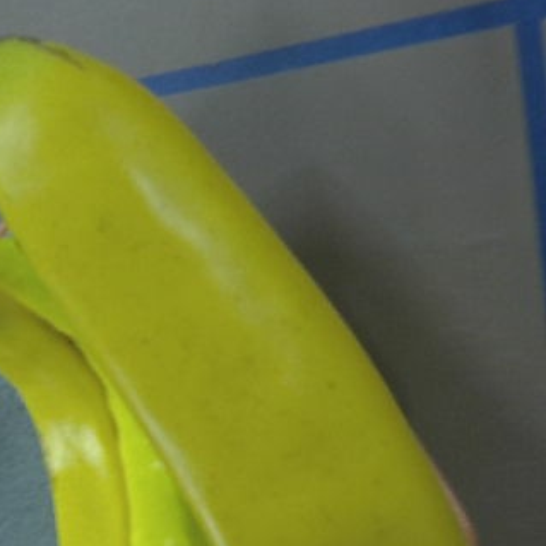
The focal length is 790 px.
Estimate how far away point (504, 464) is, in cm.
30.3
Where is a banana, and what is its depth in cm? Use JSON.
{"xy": [303, 473], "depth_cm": 12.1}
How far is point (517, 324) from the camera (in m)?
0.30
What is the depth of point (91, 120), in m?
0.13
